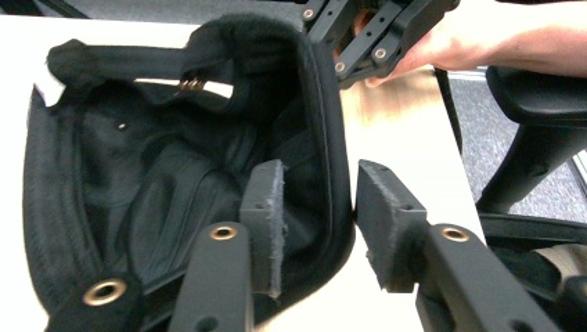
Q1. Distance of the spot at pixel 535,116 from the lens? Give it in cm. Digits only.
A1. 27.4

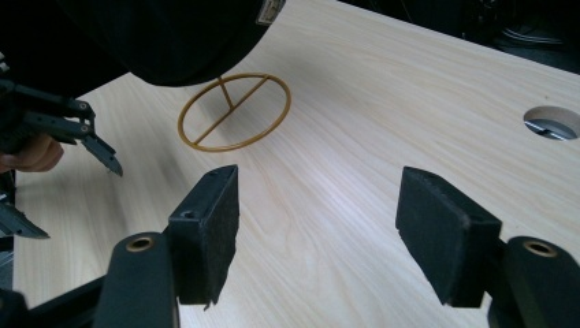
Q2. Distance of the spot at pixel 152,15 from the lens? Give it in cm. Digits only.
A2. 22.9

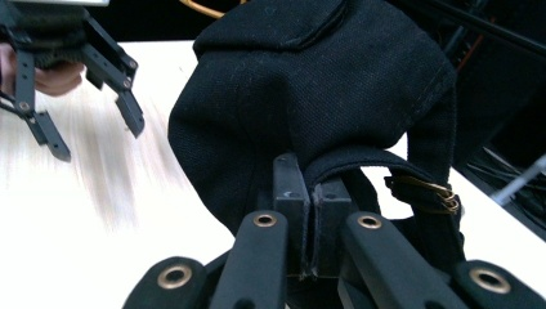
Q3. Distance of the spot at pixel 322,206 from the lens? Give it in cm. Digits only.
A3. 7.6

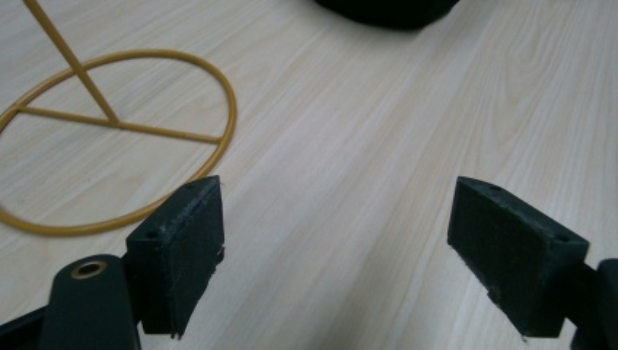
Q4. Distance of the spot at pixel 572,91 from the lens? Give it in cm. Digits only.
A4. 22.5

